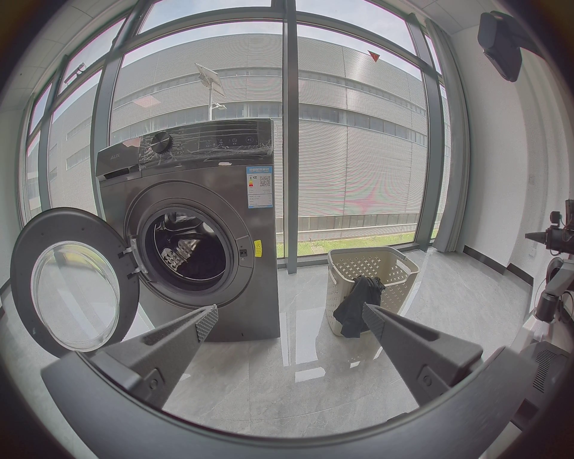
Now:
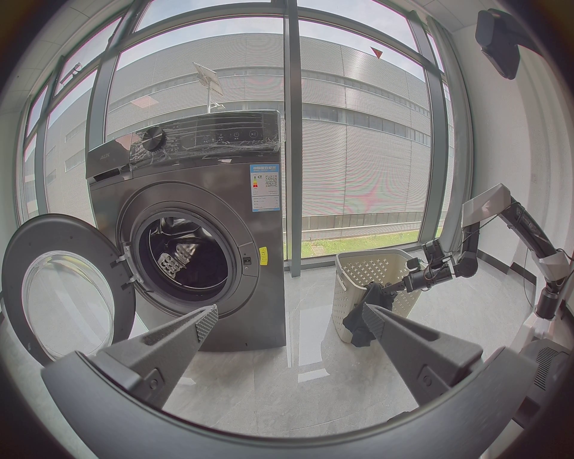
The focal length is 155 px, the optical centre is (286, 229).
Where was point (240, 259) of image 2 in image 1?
[237, 251]
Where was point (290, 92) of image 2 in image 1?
[287, 94]
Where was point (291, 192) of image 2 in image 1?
[288, 192]
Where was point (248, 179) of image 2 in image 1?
[245, 179]
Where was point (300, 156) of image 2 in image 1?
[297, 156]
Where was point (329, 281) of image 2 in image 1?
[324, 278]
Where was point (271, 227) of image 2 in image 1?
[266, 223]
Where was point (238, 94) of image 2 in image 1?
[238, 98]
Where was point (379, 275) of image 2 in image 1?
[371, 272]
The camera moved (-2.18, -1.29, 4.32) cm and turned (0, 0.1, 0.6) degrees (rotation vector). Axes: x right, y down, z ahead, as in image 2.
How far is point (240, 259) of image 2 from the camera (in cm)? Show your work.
In image 1: (237, 251)
Lens distortion: small
Without the rotation = (237, 251) rotated by (0, -0.1, -0.6) degrees = (237, 252)
Shift in y = 252 - 259 = -7 px, too small to triangulate
Depth ≈ 41.2 cm
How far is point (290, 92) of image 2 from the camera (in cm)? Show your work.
In image 1: (287, 94)
Lens distortion: too large to triangulate
Depth ≈ 69.3 cm
